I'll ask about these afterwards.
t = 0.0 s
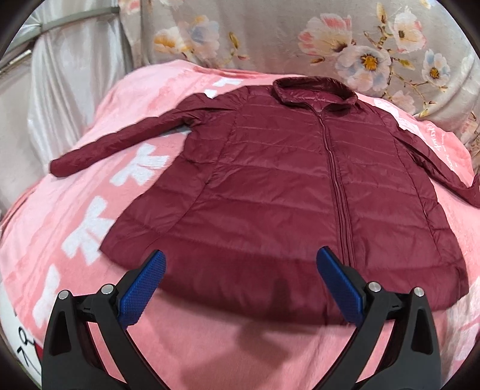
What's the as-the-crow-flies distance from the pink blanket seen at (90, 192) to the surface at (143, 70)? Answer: 548 mm
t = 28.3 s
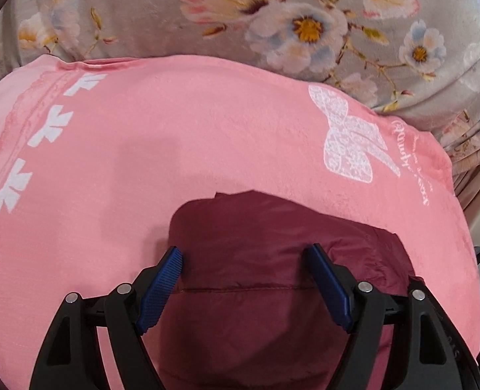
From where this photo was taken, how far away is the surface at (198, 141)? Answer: 288 mm
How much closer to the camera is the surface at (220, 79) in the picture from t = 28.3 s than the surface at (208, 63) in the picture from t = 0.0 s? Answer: 236 mm
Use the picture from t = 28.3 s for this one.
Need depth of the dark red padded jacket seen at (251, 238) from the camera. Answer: 117 mm
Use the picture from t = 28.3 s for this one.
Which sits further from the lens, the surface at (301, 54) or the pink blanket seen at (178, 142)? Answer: the surface at (301, 54)
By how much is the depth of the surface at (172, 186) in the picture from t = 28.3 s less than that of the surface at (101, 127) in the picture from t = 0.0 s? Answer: 180 mm
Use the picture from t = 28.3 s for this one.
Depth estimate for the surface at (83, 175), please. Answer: 231 mm
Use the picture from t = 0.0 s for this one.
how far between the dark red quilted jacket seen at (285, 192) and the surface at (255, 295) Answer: 129 mm
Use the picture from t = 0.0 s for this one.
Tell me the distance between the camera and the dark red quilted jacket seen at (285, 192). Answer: 220 mm
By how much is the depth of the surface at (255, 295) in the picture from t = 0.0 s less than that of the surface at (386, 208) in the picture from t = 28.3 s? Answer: 149 mm
